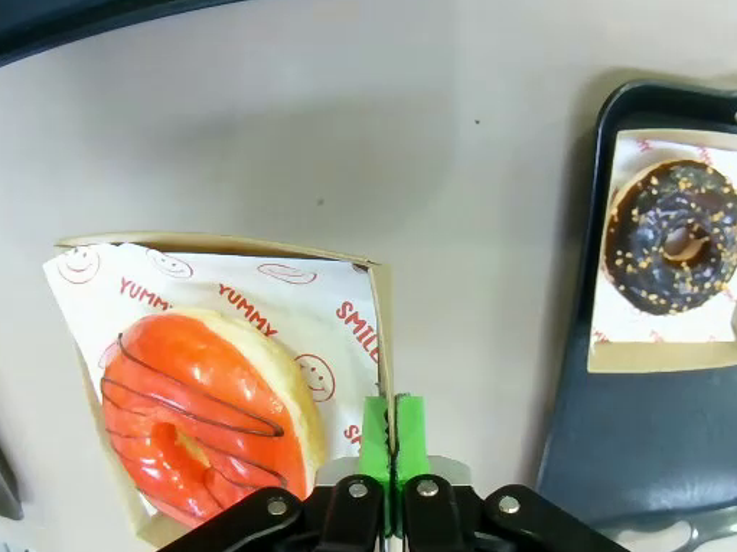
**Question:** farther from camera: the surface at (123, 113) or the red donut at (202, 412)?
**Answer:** surface at (123, 113)

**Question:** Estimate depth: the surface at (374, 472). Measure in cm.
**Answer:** 11.4

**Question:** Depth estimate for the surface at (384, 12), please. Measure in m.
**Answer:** 0.255

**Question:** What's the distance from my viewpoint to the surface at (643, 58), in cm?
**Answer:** 25.3

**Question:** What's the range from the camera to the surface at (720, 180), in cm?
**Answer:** 24.2

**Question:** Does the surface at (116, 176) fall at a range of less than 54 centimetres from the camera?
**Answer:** yep

